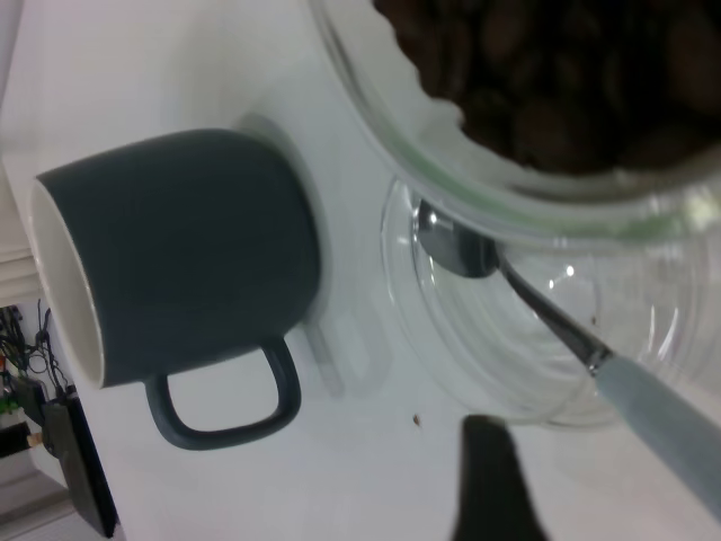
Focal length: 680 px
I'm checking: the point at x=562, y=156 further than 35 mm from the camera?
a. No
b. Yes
b. Yes
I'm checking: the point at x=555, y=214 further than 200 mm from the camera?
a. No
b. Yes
a. No
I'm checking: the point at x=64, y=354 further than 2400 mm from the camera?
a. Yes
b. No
b. No
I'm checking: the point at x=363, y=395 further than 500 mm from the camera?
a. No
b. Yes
a. No
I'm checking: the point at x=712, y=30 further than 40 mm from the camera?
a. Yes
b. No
a. Yes
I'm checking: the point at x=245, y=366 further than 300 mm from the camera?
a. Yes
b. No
a. Yes
